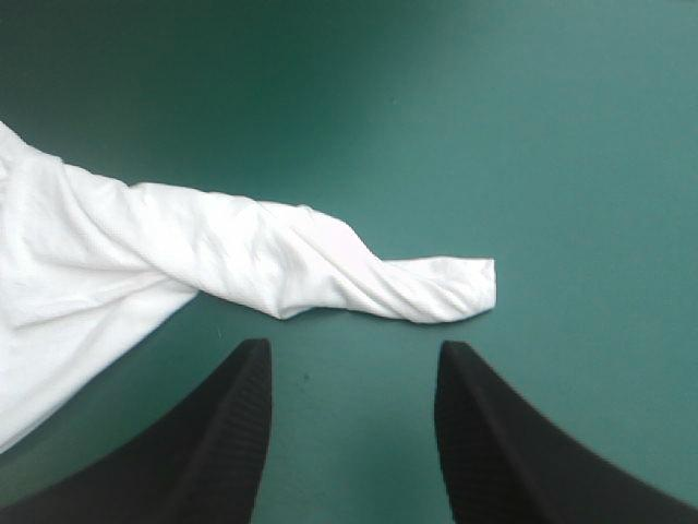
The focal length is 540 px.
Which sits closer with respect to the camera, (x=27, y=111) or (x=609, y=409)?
(x=609, y=409)

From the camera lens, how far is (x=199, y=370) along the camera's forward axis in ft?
1.296

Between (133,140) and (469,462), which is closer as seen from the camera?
(469,462)

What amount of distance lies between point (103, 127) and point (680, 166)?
48.9 cm

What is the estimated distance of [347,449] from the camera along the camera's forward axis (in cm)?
36.7

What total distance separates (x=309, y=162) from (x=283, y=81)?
9.2cm

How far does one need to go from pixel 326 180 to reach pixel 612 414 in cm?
27.0

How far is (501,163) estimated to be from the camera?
0.444m

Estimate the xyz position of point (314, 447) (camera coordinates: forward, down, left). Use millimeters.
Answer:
(369, 144, 23)

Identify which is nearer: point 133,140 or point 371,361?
point 371,361

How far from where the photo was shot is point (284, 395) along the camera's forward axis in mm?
383

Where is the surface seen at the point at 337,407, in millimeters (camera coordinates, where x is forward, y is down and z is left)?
(377, 120, 7)

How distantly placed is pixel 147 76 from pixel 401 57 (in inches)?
9.40

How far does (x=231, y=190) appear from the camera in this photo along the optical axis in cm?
45.3

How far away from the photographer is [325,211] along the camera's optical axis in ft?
1.440

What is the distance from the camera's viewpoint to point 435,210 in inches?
16.99

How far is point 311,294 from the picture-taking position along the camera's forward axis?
0.394 m

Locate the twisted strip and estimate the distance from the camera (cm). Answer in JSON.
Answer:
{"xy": [436, 286], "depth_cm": 39.0}
